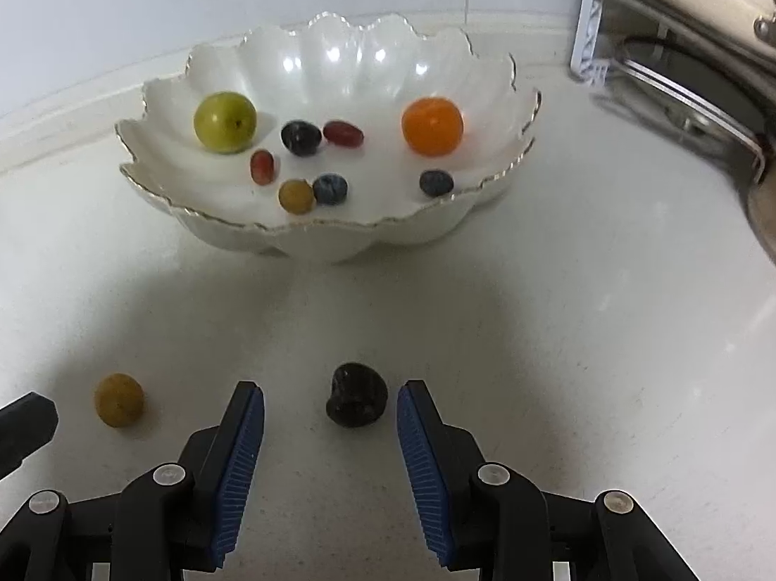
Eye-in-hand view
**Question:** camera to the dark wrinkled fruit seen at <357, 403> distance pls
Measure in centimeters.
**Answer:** 18.2 centimeters

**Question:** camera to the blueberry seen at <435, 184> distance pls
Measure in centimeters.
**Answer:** 26.2 centimeters

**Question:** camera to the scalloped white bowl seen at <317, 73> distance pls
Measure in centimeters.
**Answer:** 36.2 centimeters

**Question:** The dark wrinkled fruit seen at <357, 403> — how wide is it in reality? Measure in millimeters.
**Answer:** 25 millimeters

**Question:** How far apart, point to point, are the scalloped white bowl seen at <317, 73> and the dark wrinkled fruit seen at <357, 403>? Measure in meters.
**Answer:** 0.299 meters

